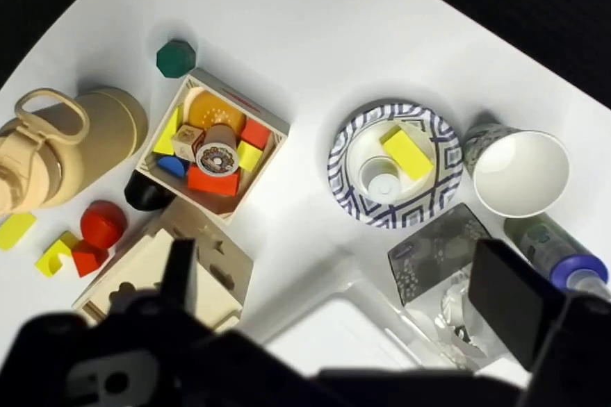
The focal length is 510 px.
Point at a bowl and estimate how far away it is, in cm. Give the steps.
Pixel: (343, 163)
Endpoints: (331, 150), (460, 180)
Span in pixels = √((460 - 331)² + (180 - 150)²) = 132 px
Physical span ≈ 15.2 cm
Distance from the camera = focal length × physical span / span in pixels = 510 × 15.2 / 132 = 58.7 cm
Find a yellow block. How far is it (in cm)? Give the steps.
Pixel: (407, 153)
Endpoints: (388, 133), (425, 176)
Span in pixels = √((425 - 388)² + (176 - 133)²) = 57 px
Physical span ≈ 6.7 cm
Distance from the camera = focal length × physical span / span in pixels = 510 × 6.7 / 57 = 59.9 cm
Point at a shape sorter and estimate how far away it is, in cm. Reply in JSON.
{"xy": [144, 267], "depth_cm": 53.9}
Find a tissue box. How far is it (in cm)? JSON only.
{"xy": [434, 253], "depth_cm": 59.3}
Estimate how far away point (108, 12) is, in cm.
59.9
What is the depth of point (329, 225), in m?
0.654
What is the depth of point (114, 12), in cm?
59.9
